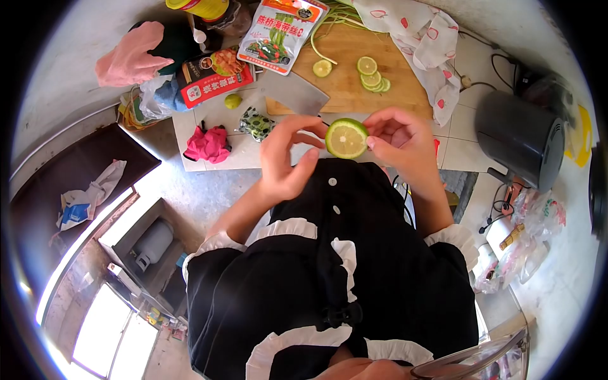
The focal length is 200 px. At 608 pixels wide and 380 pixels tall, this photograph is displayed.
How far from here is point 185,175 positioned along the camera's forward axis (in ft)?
5.09

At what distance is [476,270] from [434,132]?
2.920 feet

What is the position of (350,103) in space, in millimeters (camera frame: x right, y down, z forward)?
(105, -230, 461)

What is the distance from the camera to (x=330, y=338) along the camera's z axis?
0.14 meters

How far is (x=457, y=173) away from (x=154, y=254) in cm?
284.4

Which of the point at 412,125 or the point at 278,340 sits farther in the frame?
the point at 412,125

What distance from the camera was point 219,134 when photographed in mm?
499

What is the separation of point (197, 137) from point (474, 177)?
103.2 centimetres

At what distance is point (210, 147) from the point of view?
496mm

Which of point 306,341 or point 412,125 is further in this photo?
point 412,125

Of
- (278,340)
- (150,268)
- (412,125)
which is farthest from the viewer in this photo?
(150,268)

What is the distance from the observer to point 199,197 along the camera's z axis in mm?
1755

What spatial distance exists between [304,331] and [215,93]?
0.51 meters

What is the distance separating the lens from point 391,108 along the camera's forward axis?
7.47 inches

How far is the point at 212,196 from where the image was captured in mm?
1732

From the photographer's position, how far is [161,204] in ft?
5.80

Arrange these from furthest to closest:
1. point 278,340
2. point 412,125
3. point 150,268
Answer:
point 150,268, point 412,125, point 278,340

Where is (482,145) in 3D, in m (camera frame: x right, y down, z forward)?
(0.602, -0.163, 0.459)

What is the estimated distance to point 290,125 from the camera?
0.651 ft

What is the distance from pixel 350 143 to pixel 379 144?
0.116ft

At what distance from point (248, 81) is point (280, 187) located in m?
0.38

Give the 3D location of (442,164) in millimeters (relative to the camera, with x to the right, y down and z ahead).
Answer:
(453, -95, 545)
